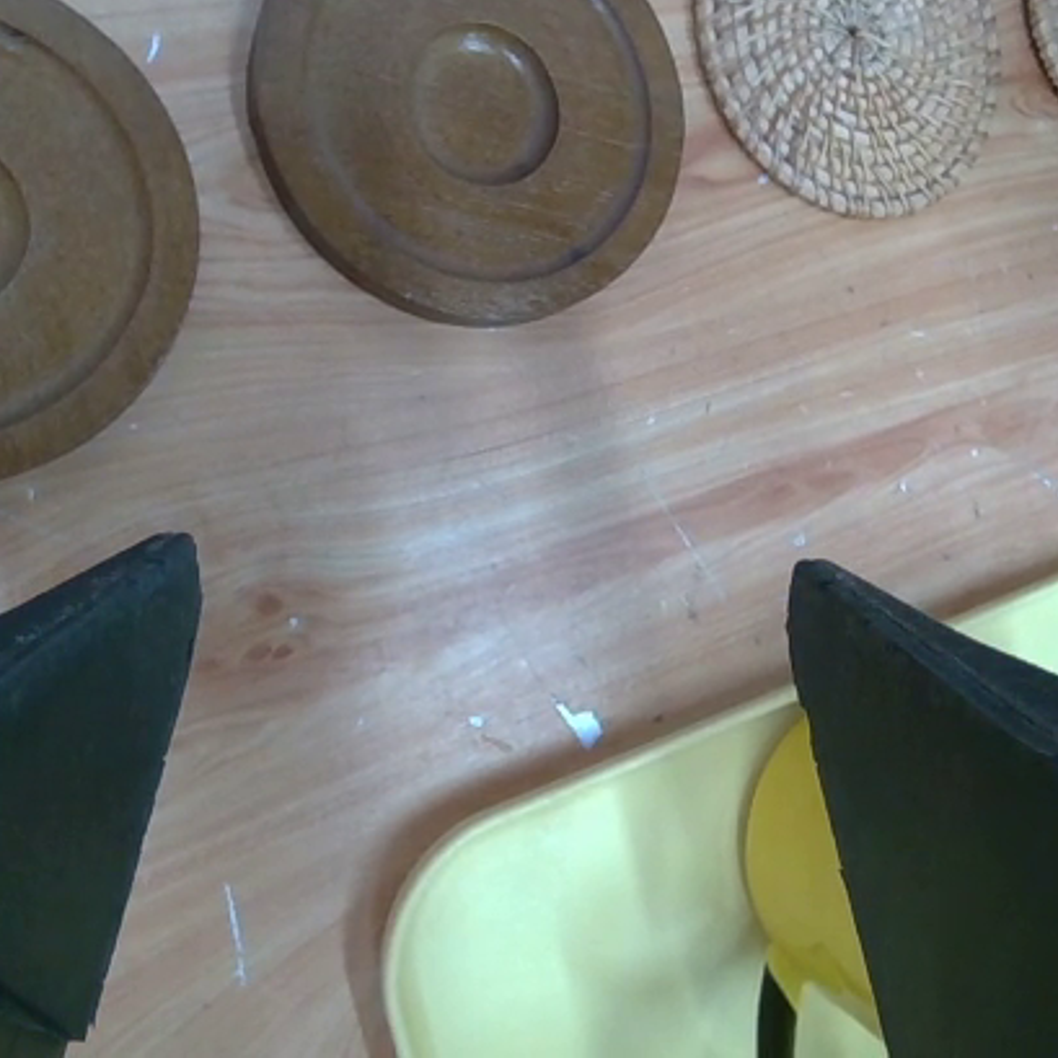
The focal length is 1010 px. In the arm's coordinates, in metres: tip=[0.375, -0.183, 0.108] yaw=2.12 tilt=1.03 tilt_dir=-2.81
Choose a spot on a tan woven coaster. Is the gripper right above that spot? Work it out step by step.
Tan woven coaster: pixel (849, 50)
Going straight down, the gripper lands at: (359, 569)
Gap right in the picture ≈ 0.135 m
Gap up in the picture ≈ 0.152 m
Picture right, in the arm's axes = (cos(yaw), sin(yaw)) = (cos(2.12), sin(2.12)) = (-0.522, 0.853)
Picture up, in the arm's axes = (-sin(yaw), cos(yaw)) = (-0.853, -0.522)
Move = gap right · picture right + gap up · picture up = 0.135 · (-0.522, 0.853) + 0.152 · (-0.853, -0.522) = (-0.200, 0.036) m
Goal = tip + move = (0.375, -0.183) + (-0.200, 0.036) = (0.175, -0.147) m
Length of the move = √((-0.200)² + 0.036²) = 0.203 m
Lined up (within 0.02 m)? 0.203 ≥ 0.02, so no
